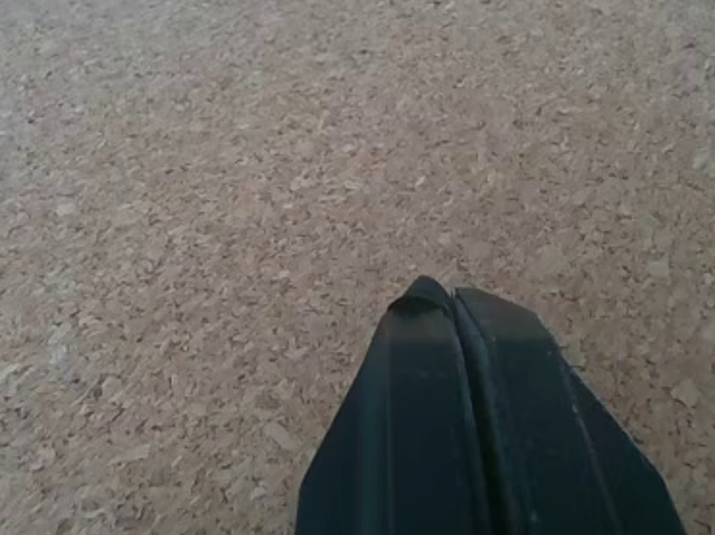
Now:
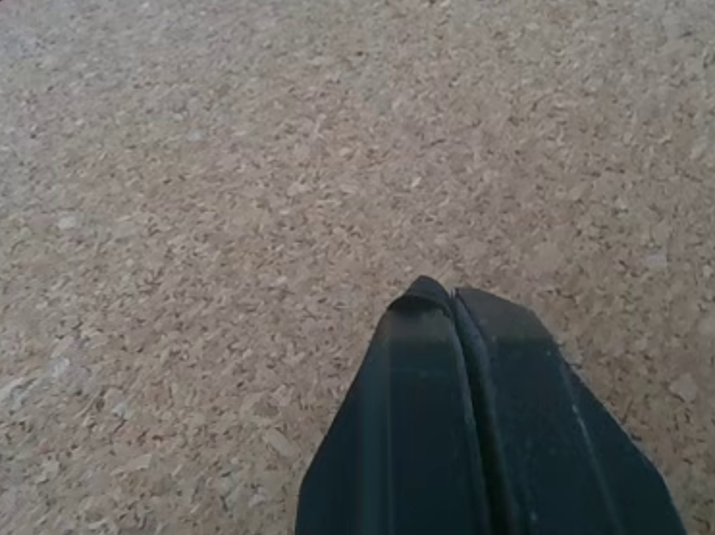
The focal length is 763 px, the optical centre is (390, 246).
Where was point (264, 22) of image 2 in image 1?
[268, 16]
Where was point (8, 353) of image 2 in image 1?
[4, 338]
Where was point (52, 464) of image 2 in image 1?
[48, 452]
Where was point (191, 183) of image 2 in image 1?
[193, 174]
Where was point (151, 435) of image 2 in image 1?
[150, 425]
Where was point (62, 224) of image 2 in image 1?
[60, 210]
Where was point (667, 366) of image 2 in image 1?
[669, 371]
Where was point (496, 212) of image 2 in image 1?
[500, 214]
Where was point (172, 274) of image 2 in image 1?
[173, 264]
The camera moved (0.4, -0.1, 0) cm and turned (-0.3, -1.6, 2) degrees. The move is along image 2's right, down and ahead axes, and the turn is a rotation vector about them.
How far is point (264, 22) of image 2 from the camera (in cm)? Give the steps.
Match in image 1: (268, 16)
Lens distortion: small
Corrected for the turn = (268, 16) rotated by (0.3, 1.6, -2) degrees = (282, 17)
Shift in x = 282 - 264 = 18 px
Pixels from centre = 282 - 390 = -108 px
Depth = (focal length · move right - pixels from centre · move ahead) / shift = (763 · 0.4 - (-108) · 0) / 18 = (305.2 - 0) / 18 = 305.2 / 18 = 17.0 cm
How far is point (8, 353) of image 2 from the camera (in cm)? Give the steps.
Match in image 1: (4, 338)
Lens distortion: small
Corrected for the turn = (4, 338) rotated by (0.3, 1.6, -2) degrees = (34, 346)
Shift in x = 34 - 8 = 26 px
Pixels from centre = 34 - 390 = -356 px
Depth = (focal length · move right - pixels from centre · move ahead) / shift = (763 · 0.4 - (-356) · 0) / 26 = (305.2 - 0) / 26 = 305.2 / 26 = 11.7 cm
